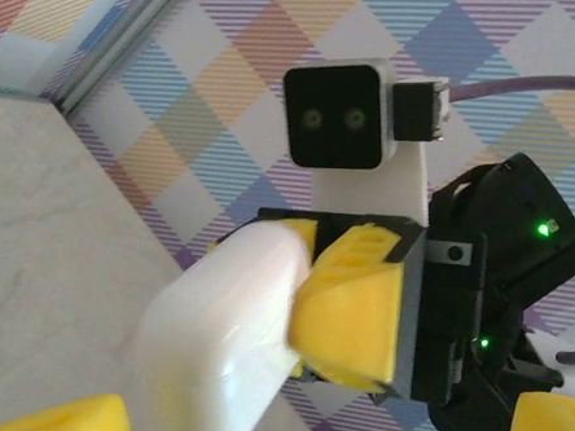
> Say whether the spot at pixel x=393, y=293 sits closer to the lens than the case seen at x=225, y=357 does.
No.
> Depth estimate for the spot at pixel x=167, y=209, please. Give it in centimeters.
81.8
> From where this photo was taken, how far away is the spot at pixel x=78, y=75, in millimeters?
798
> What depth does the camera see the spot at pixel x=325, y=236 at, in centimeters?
19.4
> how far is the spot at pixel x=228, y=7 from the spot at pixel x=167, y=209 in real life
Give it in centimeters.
31.8
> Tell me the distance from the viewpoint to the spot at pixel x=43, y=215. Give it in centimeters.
59.3
